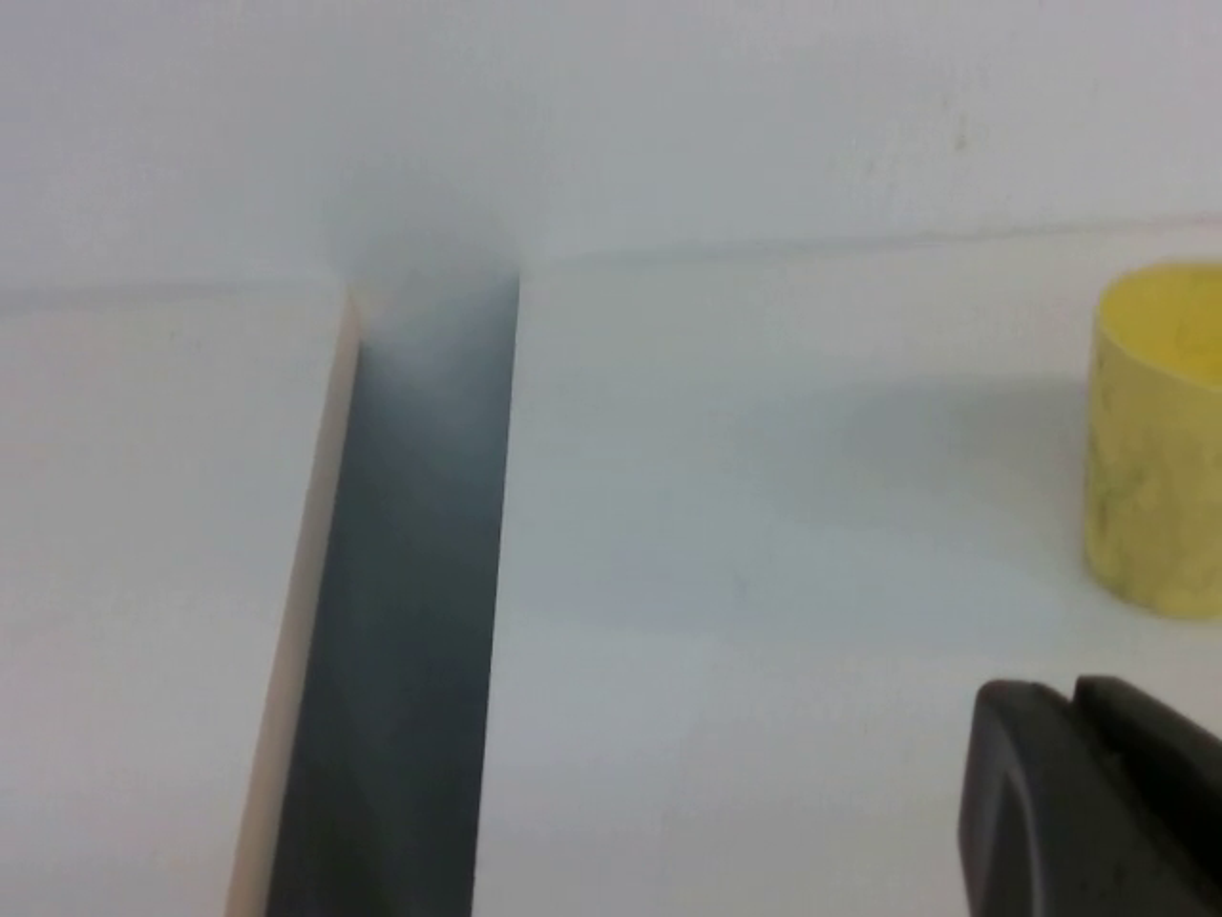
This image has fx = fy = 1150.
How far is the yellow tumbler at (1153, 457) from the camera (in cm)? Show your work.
True span ≈ 11.1 cm
Edge pixels: (1153, 266), (1153, 612)
Span in pixels = 612 − 266 = 346 px
Depth = focal length × true span ÷ span in pixels = 1150 × 11.1 ÷ 346 = 36.9 cm
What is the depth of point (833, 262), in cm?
59.2
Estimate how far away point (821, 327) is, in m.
0.542
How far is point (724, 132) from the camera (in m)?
0.568
